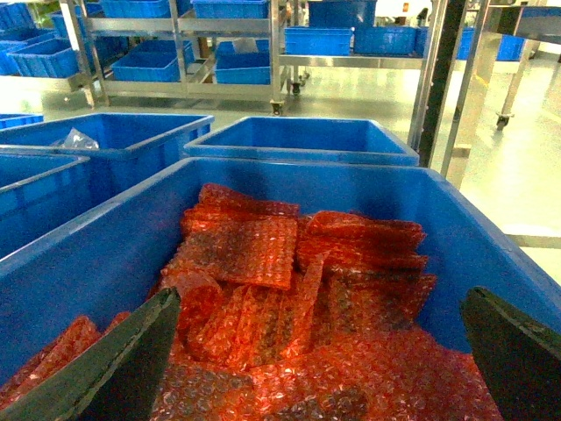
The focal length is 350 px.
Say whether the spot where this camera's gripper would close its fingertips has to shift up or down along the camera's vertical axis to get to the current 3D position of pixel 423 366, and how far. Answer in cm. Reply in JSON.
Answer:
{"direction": "down", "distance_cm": 7.3}

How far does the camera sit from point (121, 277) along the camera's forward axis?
1.082 ft

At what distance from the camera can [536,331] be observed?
0.08 m

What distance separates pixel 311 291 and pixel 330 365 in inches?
3.59

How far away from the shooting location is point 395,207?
0.49 metres

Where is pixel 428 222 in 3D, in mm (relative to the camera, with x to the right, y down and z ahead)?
(172, 5, 425)

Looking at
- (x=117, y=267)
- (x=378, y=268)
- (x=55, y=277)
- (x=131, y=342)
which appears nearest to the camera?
(x=131, y=342)

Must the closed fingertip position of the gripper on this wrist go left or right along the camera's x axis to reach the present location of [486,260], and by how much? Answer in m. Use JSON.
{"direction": "right", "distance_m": 0.152}

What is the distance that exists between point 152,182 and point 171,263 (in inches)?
3.59

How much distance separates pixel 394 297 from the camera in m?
0.39

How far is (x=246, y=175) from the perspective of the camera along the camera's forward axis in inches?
19.56

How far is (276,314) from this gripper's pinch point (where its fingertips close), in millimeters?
226

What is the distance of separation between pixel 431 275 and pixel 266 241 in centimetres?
18.5

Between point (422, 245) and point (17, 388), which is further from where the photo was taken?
point (422, 245)

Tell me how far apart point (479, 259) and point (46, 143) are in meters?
0.88

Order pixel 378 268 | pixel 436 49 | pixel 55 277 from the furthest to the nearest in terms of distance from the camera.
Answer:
pixel 436 49
pixel 378 268
pixel 55 277

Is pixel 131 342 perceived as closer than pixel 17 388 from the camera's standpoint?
Yes

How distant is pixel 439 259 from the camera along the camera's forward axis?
0.38 meters

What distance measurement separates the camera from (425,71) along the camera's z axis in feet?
2.29

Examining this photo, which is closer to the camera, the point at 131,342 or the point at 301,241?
the point at 131,342

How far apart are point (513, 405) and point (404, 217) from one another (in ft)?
1.38

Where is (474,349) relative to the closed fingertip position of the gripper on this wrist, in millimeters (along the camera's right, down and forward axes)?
(42, 13, -6)

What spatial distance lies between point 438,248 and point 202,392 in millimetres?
282

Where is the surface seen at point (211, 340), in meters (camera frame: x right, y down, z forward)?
(-0.057, 0.094, 0.270)

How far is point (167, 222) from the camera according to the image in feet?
1.38

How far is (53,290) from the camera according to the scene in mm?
252

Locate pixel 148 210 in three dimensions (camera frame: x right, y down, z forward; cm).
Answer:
(-14.8, -0.8, 37.7)
